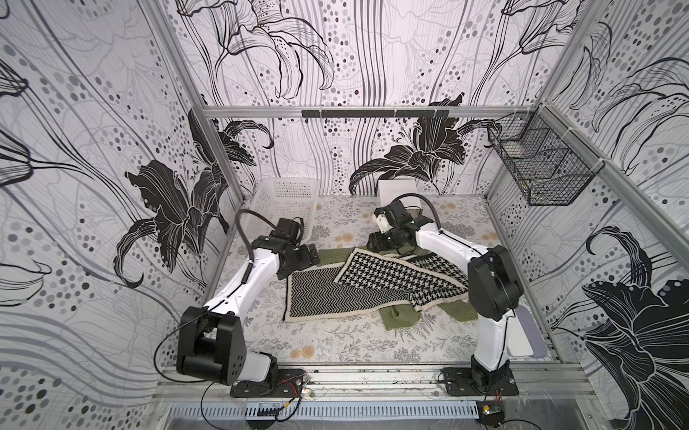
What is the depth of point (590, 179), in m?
0.713
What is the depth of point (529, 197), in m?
0.760
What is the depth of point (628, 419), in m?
0.640
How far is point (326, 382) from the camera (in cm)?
76.5
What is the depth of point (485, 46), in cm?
80.3
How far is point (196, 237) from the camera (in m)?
0.940
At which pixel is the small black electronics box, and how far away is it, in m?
(492, 413), 0.723 m
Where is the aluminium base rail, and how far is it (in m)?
(528, 379), 0.764 m
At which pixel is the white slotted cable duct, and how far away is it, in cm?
(437, 409), 71.0 cm
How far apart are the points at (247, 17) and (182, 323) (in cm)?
79.9
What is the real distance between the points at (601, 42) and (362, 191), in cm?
90.5
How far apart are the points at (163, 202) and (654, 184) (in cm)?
124.9
